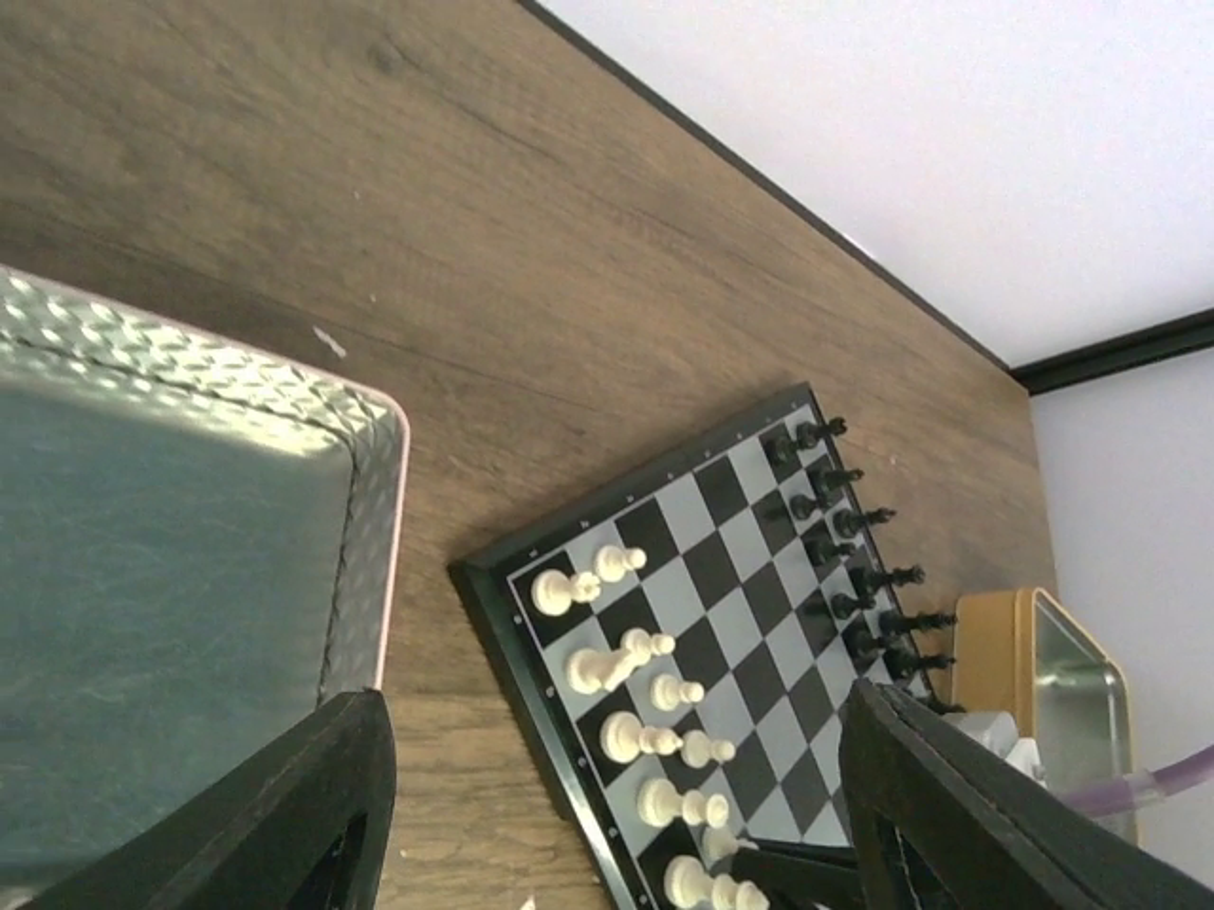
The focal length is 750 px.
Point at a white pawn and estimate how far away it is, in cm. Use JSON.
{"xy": [668, 692], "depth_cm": 32.6}
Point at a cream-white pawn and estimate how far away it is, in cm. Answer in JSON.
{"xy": [626, 738], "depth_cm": 30.7}
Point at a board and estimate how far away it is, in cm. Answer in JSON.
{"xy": [727, 582], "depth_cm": 38.1}
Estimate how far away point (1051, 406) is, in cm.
83.3
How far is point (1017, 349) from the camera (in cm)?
81.2
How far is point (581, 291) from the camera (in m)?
0.385
